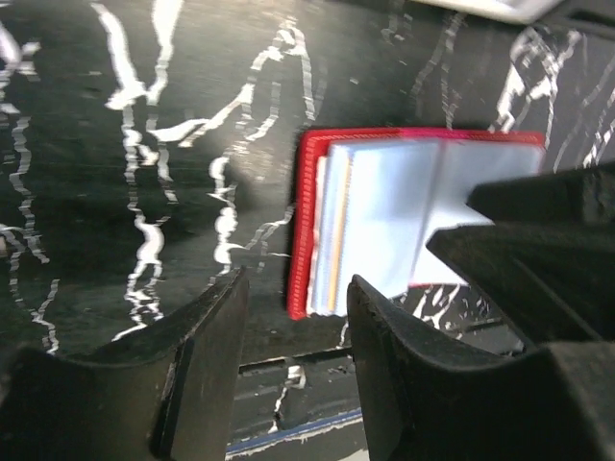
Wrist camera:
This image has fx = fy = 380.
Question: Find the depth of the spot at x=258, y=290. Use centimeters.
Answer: 19.9 centimeters

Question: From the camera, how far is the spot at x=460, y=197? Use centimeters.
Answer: 22.0 centimeters

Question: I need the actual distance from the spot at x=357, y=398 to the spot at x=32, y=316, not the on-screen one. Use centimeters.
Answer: 23.4 centimeters

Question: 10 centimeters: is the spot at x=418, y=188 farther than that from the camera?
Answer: yes

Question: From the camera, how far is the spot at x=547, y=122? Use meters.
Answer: 0.252 meters

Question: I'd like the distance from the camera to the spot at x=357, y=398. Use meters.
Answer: 0.297 meters

